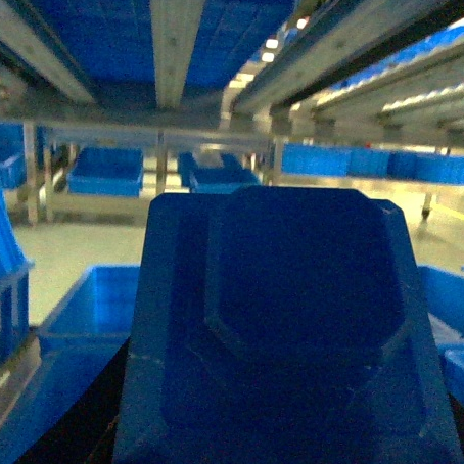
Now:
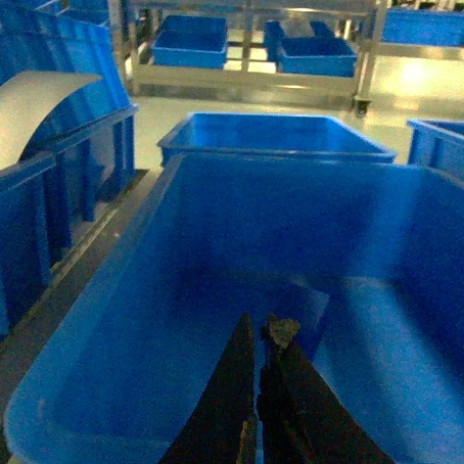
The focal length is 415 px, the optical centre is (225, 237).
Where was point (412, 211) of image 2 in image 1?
hidden
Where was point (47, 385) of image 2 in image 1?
out of view
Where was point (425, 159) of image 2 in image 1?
hidden
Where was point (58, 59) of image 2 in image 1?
out of view
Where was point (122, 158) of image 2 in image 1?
[11, 319]
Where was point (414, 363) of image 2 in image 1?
out of view
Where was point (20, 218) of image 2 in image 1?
out of view
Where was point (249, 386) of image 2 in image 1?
on the gripper
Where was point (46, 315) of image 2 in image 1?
out of view
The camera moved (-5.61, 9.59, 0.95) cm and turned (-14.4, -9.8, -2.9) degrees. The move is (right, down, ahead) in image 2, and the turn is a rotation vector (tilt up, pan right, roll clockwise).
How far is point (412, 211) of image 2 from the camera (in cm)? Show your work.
Same point in image 1: hidden, so can't triangulate
Depth ≈ 50.6 cm
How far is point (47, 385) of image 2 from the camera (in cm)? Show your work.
Same point in image 1: out of view, so can't triangulate
Depth ≈ 14.5 cm
